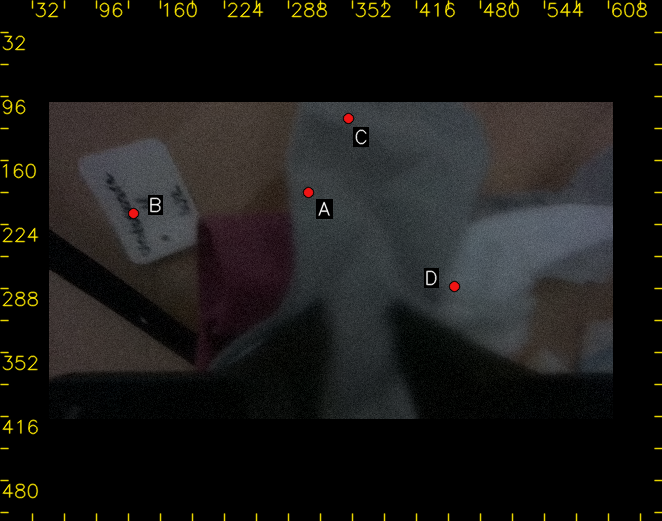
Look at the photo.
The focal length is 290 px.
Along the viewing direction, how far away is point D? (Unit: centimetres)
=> I'd estimate 15.3 centimeters.
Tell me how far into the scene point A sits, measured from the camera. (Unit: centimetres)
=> Roughly 10.8 centimeters.
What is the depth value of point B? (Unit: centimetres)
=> 13.0 centimeters, roughly.
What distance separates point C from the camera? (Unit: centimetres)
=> Roughly 12.4 centimeters.
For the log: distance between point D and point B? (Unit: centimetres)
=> roughly 16.3 centimeters
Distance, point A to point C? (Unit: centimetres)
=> 4.3 centimeters or so.
